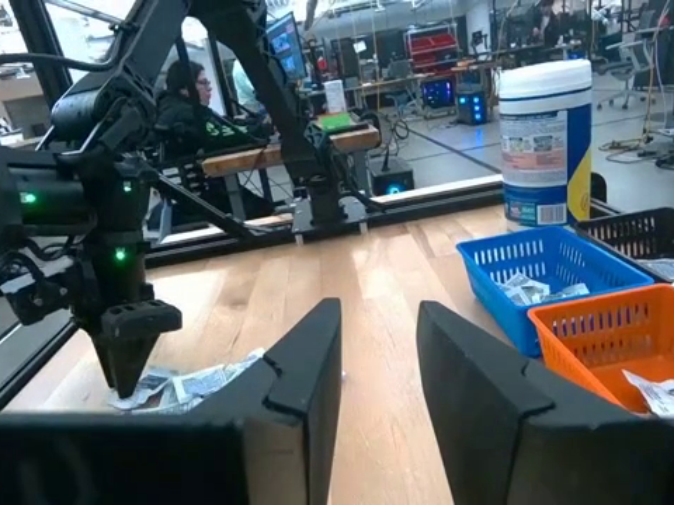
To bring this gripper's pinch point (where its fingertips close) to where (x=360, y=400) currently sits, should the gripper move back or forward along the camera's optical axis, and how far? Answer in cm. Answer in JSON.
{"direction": "forward", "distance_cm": 26.9}

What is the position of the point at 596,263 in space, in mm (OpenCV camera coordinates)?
(247, 10, 429)

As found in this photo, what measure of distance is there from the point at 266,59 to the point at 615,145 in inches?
141.42

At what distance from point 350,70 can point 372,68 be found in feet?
0.721

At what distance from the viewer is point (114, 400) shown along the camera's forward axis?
0.421 metres

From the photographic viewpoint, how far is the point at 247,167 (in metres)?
1.633

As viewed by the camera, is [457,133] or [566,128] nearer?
[566,128]

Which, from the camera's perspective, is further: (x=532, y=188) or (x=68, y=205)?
(x=532, y=188)

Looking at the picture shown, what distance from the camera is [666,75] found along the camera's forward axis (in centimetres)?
330.5

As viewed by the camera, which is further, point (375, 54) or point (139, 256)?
point (375, 54)

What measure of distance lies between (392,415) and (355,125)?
147.6 cm

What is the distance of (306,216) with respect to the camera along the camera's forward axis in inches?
30.33

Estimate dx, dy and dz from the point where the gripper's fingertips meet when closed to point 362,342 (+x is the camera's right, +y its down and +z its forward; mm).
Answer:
(15, 72, 349)

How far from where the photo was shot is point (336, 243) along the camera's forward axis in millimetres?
721

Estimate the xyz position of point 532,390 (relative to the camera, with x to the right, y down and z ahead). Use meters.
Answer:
(0.028, 0.020, 0.064)

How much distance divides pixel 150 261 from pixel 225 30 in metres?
0.377

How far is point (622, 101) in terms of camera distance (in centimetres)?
439.8

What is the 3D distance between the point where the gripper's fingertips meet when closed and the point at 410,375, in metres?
0.307

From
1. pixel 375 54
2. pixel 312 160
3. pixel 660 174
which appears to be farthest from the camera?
pixel 375 54

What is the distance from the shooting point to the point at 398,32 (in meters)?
4.214

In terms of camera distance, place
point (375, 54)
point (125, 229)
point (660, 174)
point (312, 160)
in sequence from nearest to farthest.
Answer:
point (125, 229)
point (312, 160)
point (660, 174)
point (375, 54)

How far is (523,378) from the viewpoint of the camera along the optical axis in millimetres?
67

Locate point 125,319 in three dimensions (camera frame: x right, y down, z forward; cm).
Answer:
(-16.8, 5.3, 36.2)

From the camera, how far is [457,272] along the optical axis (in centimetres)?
56.2

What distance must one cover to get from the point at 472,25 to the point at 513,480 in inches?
190.88

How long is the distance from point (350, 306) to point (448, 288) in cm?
11.7

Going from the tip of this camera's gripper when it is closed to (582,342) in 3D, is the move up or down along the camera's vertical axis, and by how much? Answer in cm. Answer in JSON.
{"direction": "down", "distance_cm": 5.3}
